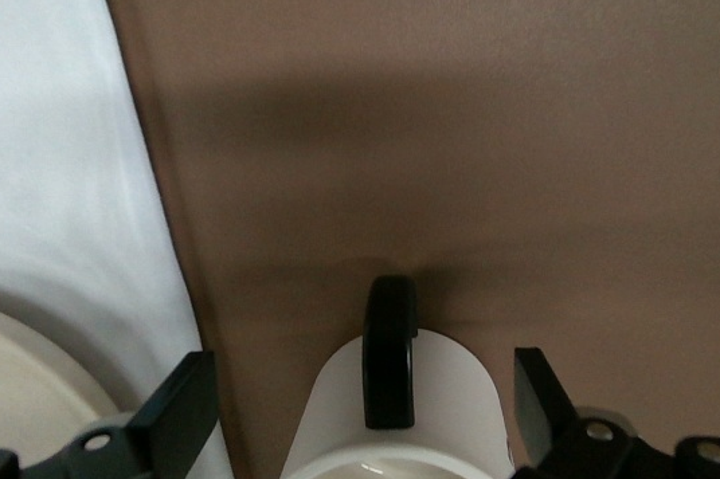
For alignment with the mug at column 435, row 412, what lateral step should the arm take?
24 mm right
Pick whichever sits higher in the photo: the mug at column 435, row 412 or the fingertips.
the fingertips
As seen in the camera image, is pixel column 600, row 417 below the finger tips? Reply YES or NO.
YES
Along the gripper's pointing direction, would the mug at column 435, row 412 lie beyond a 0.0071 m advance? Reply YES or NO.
YES
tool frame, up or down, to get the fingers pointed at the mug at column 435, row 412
down
